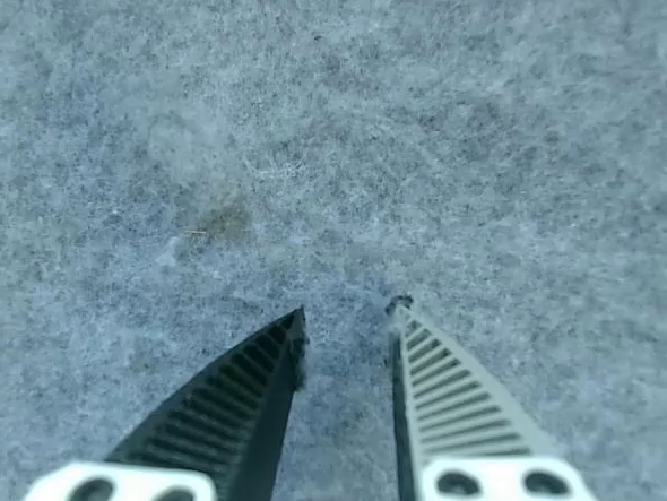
The estimated depth of the surface at (582, 342) from the camera is 12.2 cm.
Depth-wise, of the surface at (581, 471) and the surface at (5, 196), the nearer is the surface at (581, 471).
The camera is separated from the surface at (143, 282) by 14.2 cm.
Looking at the surface at (579, 68) and the surface at (48, 274), the camera sits closer to the surface at (579, 68).
The surface at (143, 282) and the surface at (582, 342) sit about 11.4 cm from each other.
From where the picture was taken, the surface at (70, 357) is about 14.5 cm away.
In the real scene, the surface at (70, 357) and the surface at (48, 274) are separated by 2.5 cm, point to point.
